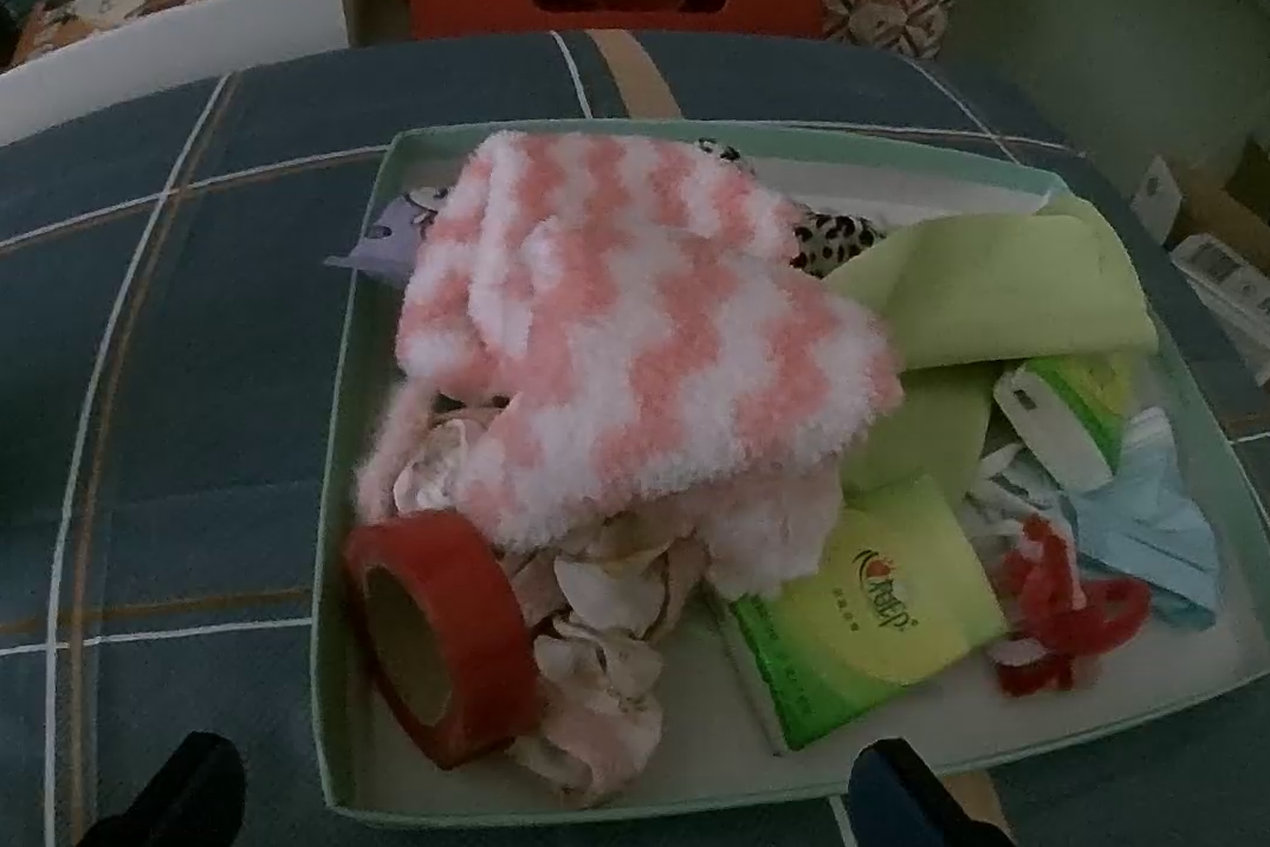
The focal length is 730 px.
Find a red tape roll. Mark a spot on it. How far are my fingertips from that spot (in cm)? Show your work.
Where the fingertips would meet: pixel (545, 727), depth: about 12.9 cm
Red tape roll: pixel (452, 634), depth: about 12.5 cm
Forward = object depth - fingertip depth = 12.5 - 12.9 = -0.4 cm
Right of the fingertips: about -1.6 cm
Down from the fingertips: about -1.8 cm
Straight-line distance = sqrt(forward^2 + right^2 + down^2) = sqrt((-0.4)^2 + (-1.6)^2 + (-1.8)^2) = 2.4 cm
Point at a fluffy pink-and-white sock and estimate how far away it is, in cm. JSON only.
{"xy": [635, 356], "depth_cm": 11.1}
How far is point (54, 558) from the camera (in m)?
0.19
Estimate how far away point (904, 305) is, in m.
0.18
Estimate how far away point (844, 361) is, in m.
0.10
